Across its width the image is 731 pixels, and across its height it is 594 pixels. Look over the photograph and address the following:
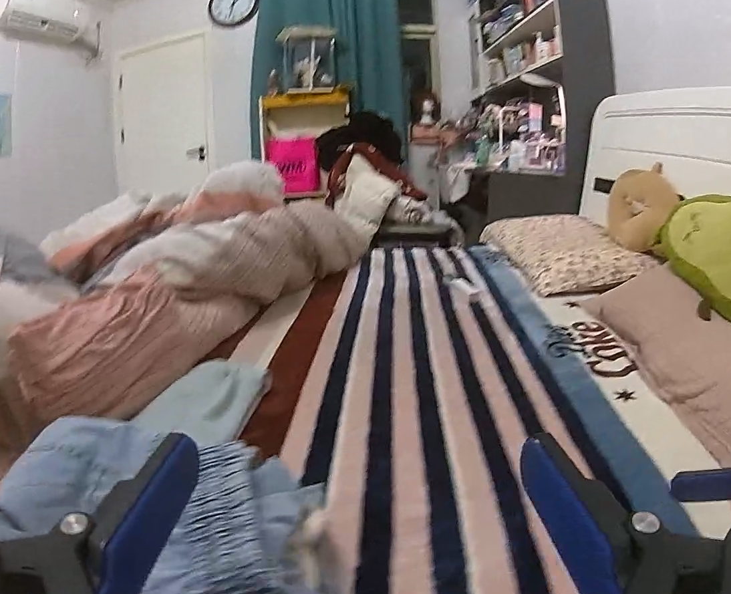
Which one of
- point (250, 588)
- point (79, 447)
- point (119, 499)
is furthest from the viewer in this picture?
point (79, 447)

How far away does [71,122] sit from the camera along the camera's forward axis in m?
2.32

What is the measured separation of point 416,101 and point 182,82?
1.90m

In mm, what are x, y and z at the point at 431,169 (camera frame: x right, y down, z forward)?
(508, -990, 3042)

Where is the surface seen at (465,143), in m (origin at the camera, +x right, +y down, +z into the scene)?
(0.720, -1.115, 2.759)

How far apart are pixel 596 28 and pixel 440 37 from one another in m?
1.76

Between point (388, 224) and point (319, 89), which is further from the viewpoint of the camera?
point (319, 89)

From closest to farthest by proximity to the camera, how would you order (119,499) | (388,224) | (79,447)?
(119,499) → (79,447) → (388,224)

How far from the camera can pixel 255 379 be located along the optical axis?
1.897 ft

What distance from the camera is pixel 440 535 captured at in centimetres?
34.2

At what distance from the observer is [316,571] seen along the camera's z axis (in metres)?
0.24

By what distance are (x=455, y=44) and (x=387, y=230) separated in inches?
73.34

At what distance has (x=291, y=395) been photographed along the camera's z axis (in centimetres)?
59.5

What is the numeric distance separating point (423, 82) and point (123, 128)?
8.382 feet

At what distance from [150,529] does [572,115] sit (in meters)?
1.78

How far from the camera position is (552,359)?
66.9 cm

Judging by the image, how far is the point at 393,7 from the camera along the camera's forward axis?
252.9 centimetres

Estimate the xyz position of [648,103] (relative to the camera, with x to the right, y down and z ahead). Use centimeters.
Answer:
(93.0, -65.2, 100.3)

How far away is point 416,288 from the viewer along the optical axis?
106.6 centimetres

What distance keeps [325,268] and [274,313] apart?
8.98 inches

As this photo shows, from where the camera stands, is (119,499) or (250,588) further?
(250,588)

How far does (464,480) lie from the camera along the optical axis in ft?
1.37

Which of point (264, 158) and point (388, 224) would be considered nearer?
point (388, 224)
